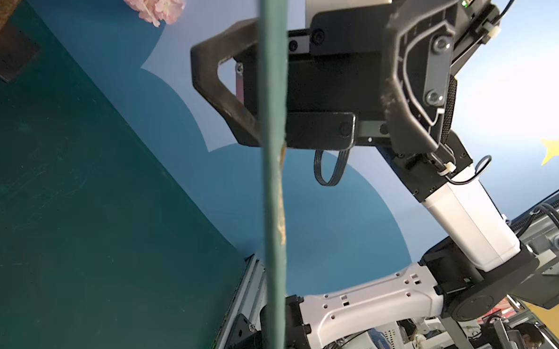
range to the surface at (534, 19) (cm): 59
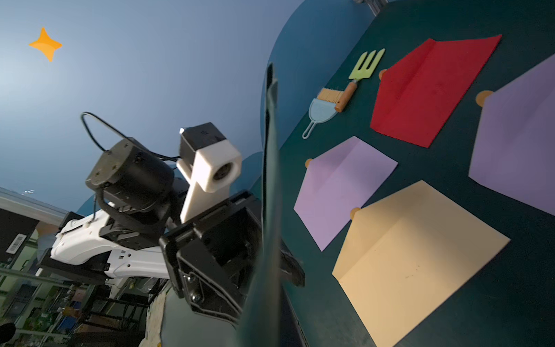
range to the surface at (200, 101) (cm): 64
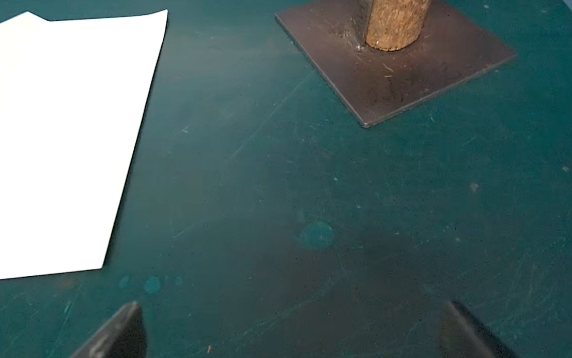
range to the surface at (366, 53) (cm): 27
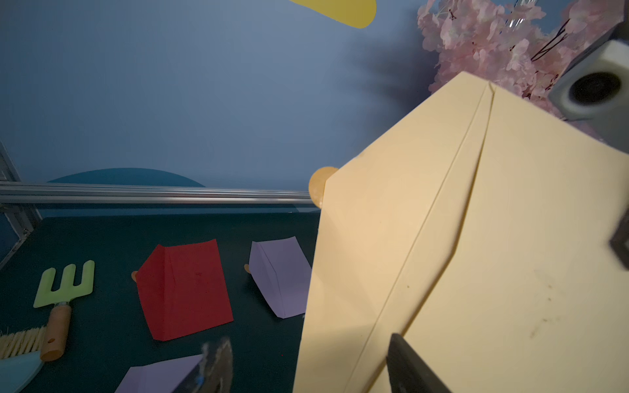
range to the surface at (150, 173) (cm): 52
